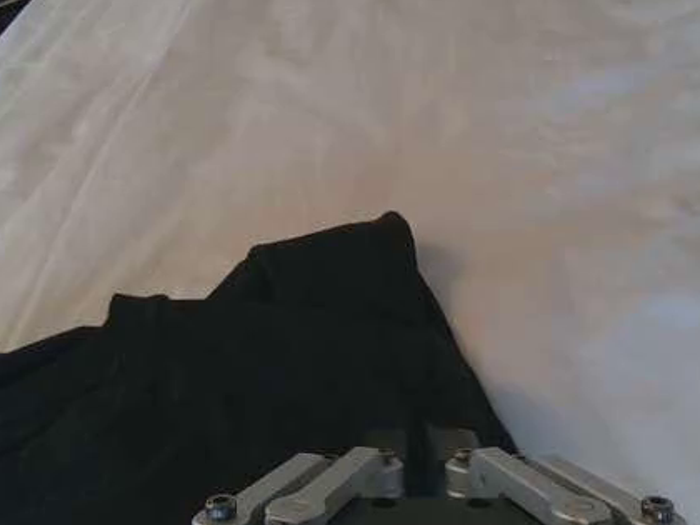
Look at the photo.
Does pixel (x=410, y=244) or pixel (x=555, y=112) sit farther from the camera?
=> pixel (x=555, y=112)
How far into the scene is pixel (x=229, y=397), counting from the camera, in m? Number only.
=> 0.280
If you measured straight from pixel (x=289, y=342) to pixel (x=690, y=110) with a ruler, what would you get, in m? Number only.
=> 0.241
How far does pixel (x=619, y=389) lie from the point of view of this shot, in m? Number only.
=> 0.248
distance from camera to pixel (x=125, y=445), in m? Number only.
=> 0.276
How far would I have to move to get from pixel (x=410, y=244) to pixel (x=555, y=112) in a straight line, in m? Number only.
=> 0.130
